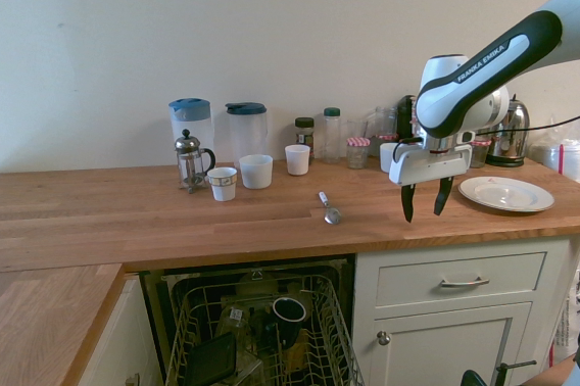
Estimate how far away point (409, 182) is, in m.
0.855
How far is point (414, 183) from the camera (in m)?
0.863
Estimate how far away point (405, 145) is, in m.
0.831
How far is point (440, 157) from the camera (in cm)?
86.9
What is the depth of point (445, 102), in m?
0.667
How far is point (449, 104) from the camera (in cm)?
66.4
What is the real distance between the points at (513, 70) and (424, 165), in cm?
29.6
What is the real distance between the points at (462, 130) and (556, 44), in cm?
19.0
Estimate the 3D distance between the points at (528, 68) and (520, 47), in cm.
3.4
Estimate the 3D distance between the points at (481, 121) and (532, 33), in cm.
17.9
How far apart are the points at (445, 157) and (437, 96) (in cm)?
22.8
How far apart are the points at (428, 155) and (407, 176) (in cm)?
6.0
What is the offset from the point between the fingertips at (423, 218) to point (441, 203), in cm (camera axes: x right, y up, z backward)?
4.0, 3.3, 0.5
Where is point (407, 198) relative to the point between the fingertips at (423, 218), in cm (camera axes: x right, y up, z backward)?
-4.9, 4.3, 5.5
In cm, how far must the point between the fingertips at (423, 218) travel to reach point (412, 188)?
10.1
